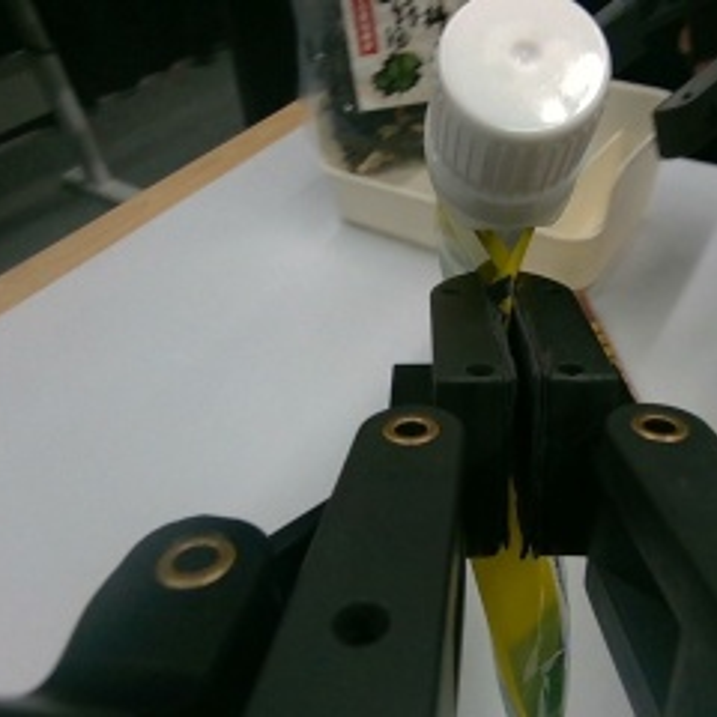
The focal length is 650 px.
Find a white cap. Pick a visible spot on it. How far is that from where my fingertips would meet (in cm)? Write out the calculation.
Where the fingertips would meet: at (482, 330), depth ~ 10.8 cm
White cap: at (521, 52), depth ~ 9.2 cm
Forward = object depth - fingertip depth = 9.2 - 10.8 = -1.6 cm
Right of the fingertips ~ 0.5 cm
Down from the fingertips ~ -3.9 cm
Distance = sqrt(forward**2 + right**2 + down**2) = sqrt((-1.6)**2 + 0.5**2 + (-3.9)**2) = 4.2 cm
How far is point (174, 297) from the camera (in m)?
0.453
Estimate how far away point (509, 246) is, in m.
0.112
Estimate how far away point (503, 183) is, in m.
0.096
